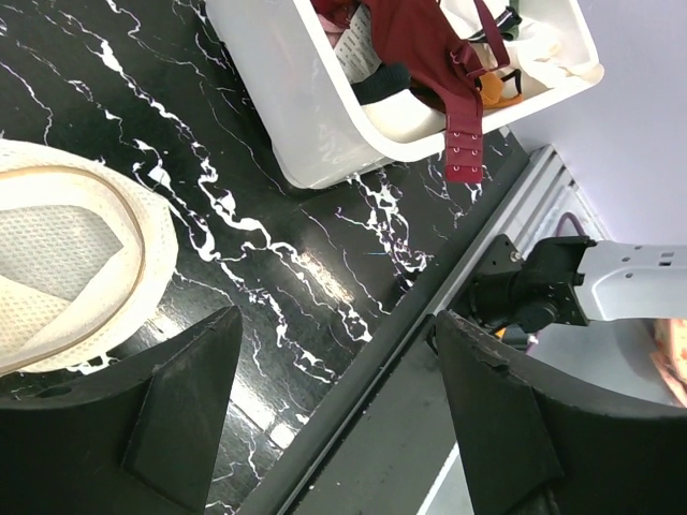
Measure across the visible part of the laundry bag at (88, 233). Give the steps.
Actual size ≈ 14.3 cm
Endpoints: (88, 160), (88, 359)
Size in pixels = 359 - 160 = 199 px
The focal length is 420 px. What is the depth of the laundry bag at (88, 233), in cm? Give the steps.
Distance = focal length * actual size / size in pixels = 420 * 14.3 / 199 = 30.2 cm
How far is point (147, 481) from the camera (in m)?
0.08
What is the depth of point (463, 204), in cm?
54.7
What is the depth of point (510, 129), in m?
0.69
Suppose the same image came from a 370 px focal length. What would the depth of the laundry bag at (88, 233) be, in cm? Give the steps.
Distance = focal length * actual size / size in pixels = 370 * 14.3 / 199 = 26.6 cm
